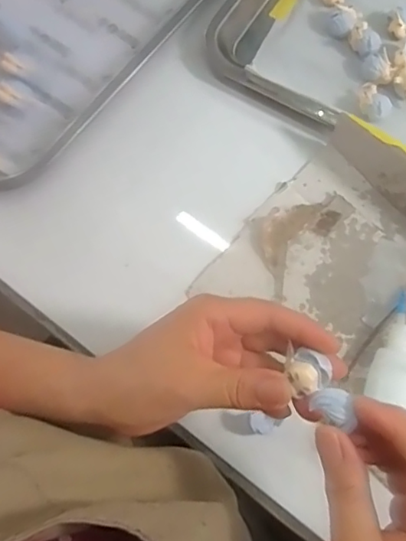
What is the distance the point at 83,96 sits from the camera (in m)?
0.465

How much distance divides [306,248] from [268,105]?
0.128 metres

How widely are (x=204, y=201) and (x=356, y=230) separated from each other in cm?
12.2

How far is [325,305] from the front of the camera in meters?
0.399

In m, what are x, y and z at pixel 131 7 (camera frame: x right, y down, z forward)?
(-0.066, -0.242, 0.477)

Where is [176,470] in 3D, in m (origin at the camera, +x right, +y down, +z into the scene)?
(-0.011, 0.109, 0.334)

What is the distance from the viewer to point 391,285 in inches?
15.42

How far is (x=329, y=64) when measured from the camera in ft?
1.450

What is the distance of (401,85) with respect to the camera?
0.406 meters

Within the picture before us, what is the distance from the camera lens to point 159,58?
0.449 m

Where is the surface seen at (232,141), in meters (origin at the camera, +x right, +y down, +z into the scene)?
(0.025, -0.108, 0.437)

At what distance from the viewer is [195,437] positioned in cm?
40.1

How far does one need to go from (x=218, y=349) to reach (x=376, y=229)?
0.166 meters

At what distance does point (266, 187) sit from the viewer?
427mm

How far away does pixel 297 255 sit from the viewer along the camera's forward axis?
40.7 cm

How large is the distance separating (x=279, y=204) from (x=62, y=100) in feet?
0.682
